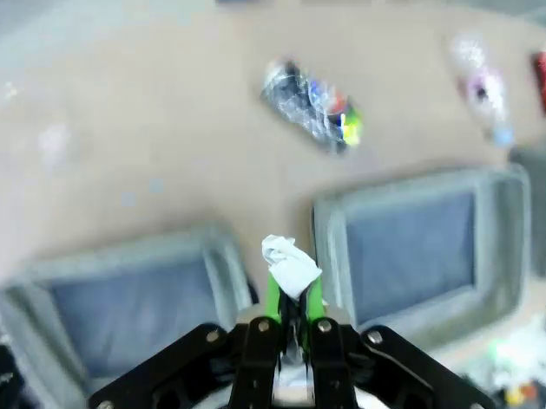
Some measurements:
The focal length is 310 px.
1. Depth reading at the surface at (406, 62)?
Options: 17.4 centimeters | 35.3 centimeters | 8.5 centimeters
35.3 centimeters
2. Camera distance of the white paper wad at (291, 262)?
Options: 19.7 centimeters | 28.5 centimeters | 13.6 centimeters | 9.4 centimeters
13.6 centimeters
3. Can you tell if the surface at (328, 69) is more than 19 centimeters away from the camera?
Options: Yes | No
Yes
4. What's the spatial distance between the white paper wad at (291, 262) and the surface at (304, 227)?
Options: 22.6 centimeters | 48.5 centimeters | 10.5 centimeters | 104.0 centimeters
22.6 centimeters
